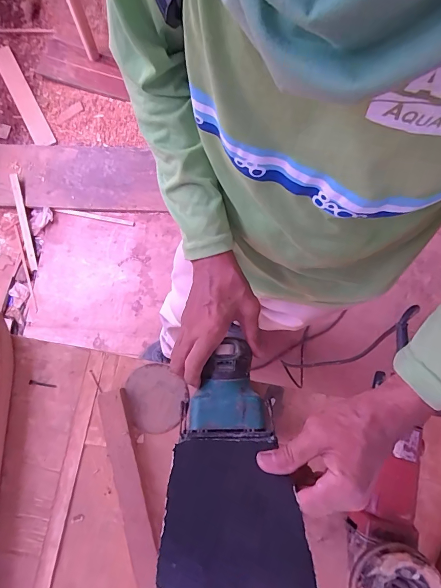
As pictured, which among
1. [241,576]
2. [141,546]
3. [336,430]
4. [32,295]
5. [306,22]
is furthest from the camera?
[32,295]

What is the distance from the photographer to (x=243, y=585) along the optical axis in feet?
0.806

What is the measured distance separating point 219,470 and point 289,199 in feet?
0.890

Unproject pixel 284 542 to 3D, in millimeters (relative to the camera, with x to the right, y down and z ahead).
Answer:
(49, 194, 276)

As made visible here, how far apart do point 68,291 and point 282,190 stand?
4.225 feet

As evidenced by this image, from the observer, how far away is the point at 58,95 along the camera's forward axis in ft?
5.047

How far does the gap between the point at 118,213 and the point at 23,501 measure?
4.004 feet

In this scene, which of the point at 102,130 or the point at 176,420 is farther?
the point at 102,130

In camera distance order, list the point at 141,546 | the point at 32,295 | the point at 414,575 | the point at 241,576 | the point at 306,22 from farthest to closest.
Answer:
the point at 32,295 > the point at 141,546 > the point at 414,575 > the point at 241,576 > the point at 306,22

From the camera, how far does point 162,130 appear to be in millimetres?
382

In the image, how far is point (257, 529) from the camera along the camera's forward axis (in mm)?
284

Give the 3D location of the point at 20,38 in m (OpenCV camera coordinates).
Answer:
(-0.943, -1.203, 1.551)

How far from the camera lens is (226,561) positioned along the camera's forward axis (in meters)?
0.259

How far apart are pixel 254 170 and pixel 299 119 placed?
0.067m

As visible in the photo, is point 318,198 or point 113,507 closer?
point 318,198

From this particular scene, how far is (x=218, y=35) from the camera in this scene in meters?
0.230

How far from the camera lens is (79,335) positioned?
1.372 metres

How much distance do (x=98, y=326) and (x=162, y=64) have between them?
1205 millimetres

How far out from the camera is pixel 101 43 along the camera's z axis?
1571 mm

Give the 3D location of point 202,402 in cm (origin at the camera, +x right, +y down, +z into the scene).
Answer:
(-2.2, 12.1, 38.7)

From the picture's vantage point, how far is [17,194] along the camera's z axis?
56.35 inches

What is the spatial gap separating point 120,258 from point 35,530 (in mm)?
1134

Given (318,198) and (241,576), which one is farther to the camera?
(318,198)
